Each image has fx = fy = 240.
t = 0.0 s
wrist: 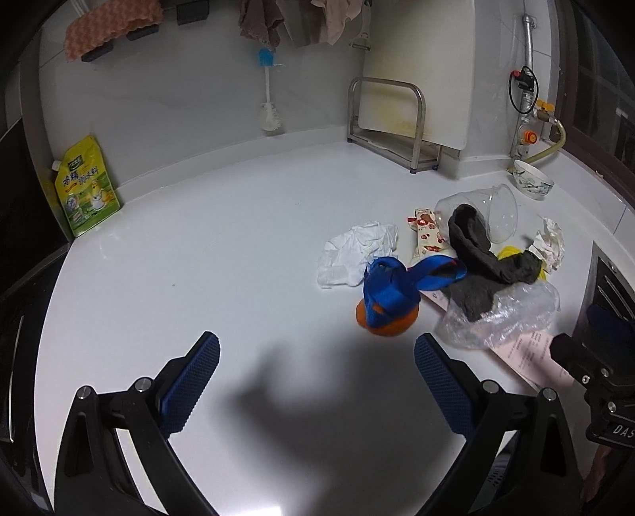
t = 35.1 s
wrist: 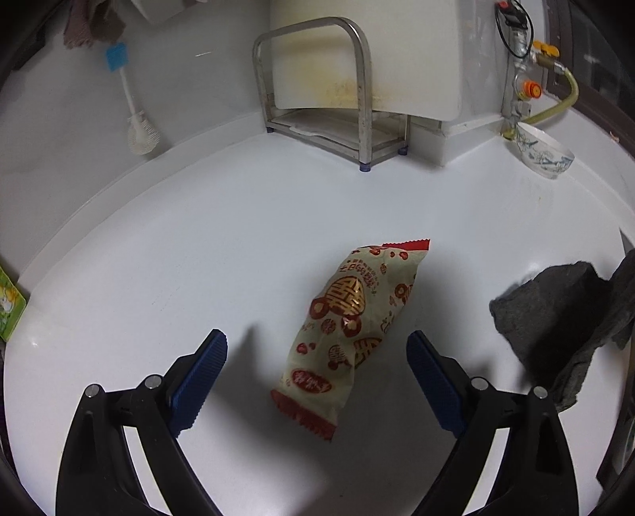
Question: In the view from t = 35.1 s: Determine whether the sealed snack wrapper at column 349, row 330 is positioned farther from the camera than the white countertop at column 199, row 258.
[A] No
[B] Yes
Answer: [A]

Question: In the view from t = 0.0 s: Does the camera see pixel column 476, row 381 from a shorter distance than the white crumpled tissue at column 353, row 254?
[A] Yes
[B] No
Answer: [A]

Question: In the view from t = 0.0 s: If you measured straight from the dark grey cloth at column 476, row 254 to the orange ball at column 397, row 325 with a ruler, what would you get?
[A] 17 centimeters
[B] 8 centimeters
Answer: [B]

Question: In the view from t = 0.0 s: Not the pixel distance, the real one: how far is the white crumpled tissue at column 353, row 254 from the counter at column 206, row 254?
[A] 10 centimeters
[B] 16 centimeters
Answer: [B]

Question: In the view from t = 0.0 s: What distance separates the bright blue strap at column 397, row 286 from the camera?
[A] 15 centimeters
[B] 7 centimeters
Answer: [A]

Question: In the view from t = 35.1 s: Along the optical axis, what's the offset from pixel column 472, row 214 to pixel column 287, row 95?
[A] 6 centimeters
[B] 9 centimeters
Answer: [B]

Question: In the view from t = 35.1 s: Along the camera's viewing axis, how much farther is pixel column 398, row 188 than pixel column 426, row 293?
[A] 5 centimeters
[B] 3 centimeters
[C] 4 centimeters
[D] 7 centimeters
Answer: [D]

